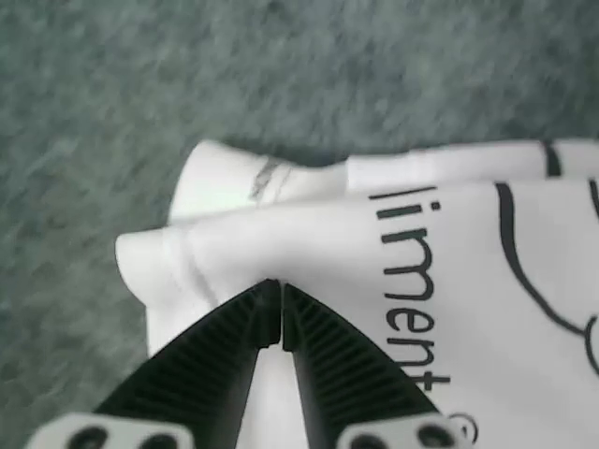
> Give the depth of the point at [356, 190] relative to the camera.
~5.1 inches
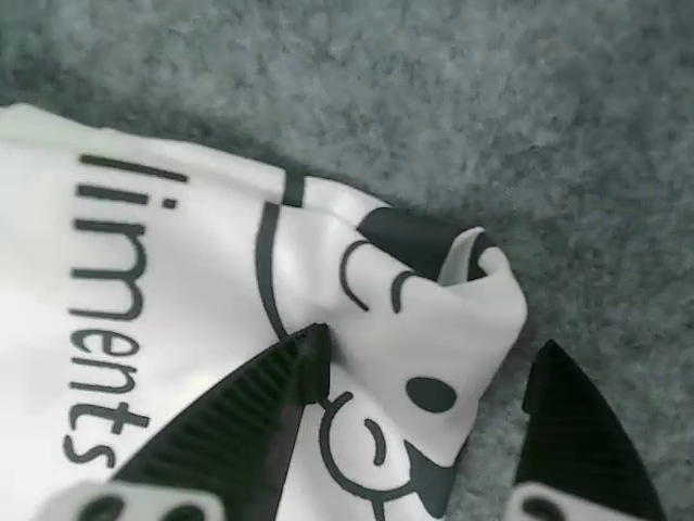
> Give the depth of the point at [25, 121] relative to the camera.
~4.1 inches
